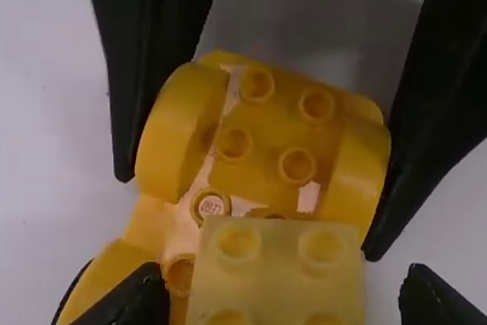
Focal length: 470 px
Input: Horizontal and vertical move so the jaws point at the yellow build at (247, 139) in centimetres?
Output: left 0.8; up 1.9
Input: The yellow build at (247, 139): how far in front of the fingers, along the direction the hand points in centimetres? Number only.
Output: 2.8
